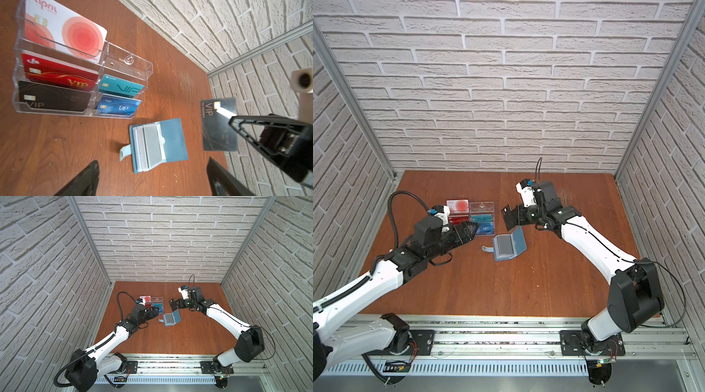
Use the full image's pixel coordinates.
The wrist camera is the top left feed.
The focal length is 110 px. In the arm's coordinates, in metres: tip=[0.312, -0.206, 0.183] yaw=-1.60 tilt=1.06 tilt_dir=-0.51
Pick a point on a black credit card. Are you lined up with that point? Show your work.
Black credit card: at (218, 125)
Going straight down, the gripper lands at: (95, 160)
Gap right in the picture ≈ 0.131 m
Gap up in the picture ≈ 0.049 m
Picture right, in the arm's axes = (cos(yaw), sin(yaw)) = (cos(-1.60), sin(-1.60)) = (-0.029, -1.000)
Picture up, in the arm's axes = (-sin(yaw), cos(yaw)) = (1.000, -0.029)
Move = gap right × picture right + gap up × picture up = 0.131 × (-0.029, -1.000) + 0.049 × (1.000, -0.029) = (0.045, -0.132) m
Target = tip + move = (0.312, -0.206) + (0.045, -0.132) = (0.357, -0.338) m
Length of the move = √(0.045² + (-0.132)²) = 0.139 m
Lined up (within 0.02 m)? 0.139 ≥ 0.02, so no
